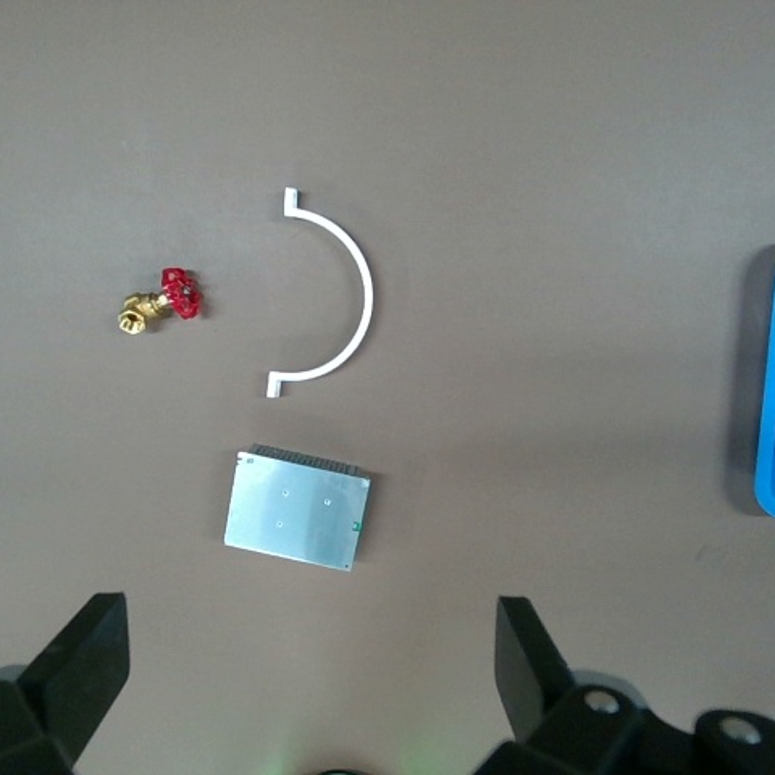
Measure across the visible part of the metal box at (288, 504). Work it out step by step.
Actual size ≈ 12.9 cm
Opposite edges: (233, 492), (362, 521)
Size in the image = sqrt((362 - 233)^2 + (521 - 492)^2) = 132 px
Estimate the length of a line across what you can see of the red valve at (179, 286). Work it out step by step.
Actual size ≈ 4.7 cm
Opposite edges: (171, 269), (194, 315)
Size in the image = sqrt((194 - 171)^2 + (315 - 269)^2) = 51 px
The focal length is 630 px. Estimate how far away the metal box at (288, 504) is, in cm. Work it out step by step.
Depth = focal length * actual size / size in the image = 630 * 12.9 / 132 = 61.6 cm
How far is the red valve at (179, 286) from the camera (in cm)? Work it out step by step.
Depth = focal length * actual size / size in the image = 630 * 4.7 / 51 = 58.1 cm
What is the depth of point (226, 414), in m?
0.64
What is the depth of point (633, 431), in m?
0.61
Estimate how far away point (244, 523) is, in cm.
61.8
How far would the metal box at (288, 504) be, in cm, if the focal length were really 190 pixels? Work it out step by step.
Depth = focal length * actual size / size in the image = 190 * 12.9 / 132 = 18.6 cm
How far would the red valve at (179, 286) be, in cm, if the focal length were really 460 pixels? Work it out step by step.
Depth = focal length * actual size / size in the image = 460 * 4.7 / 51 = 42.4 cm
